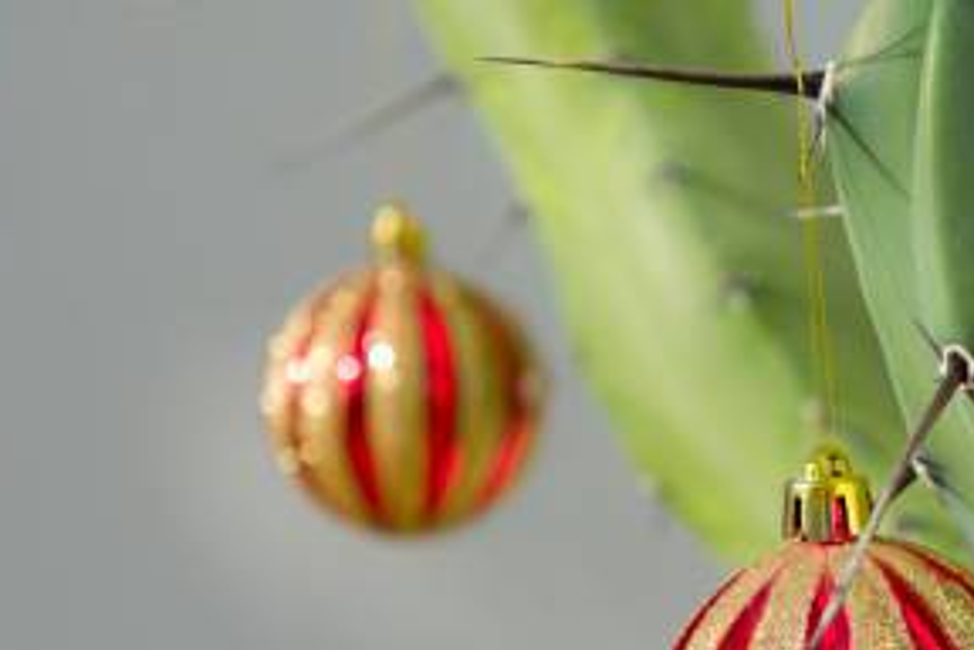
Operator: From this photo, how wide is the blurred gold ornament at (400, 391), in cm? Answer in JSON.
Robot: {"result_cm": 6.2}
